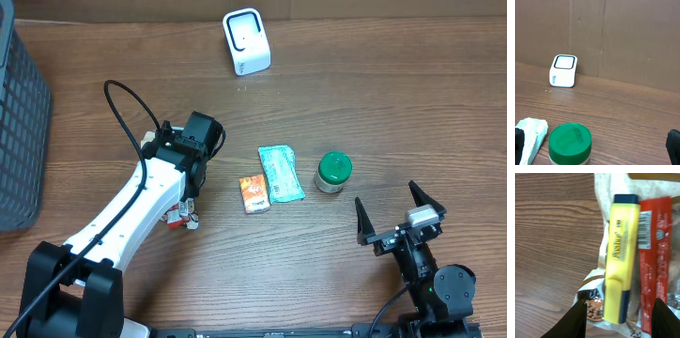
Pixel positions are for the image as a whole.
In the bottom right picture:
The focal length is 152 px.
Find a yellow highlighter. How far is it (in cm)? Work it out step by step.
Pixel: (622, 254)
Edges: (615, 323), (626, 194)
Size in pixels = sqrt((626 - 615)^2 + (323 - 194)^2) = 129 px
Physical size ≈ 11.9 cm
Distance from the camera = focal length * physical size / size in pixels = 152 * 11.9 / 129 = 14.0 cm
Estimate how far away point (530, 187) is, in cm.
23.2
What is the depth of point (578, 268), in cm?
21.4
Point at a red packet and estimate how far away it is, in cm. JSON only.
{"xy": [655, 263], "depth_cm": 13.1}
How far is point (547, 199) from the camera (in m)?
0.221
